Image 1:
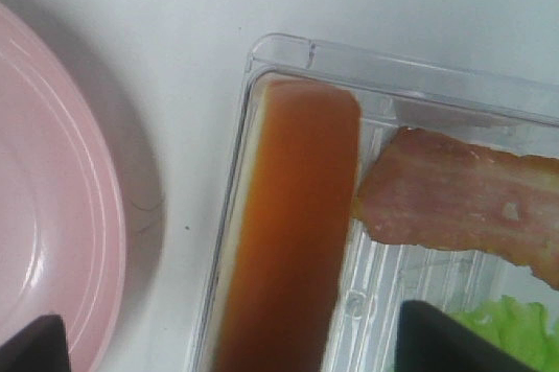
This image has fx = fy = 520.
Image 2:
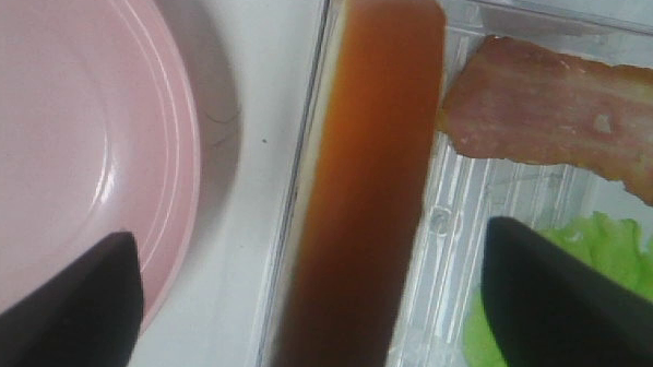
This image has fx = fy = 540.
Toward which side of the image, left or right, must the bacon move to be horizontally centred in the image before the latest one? left
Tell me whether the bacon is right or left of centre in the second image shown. right
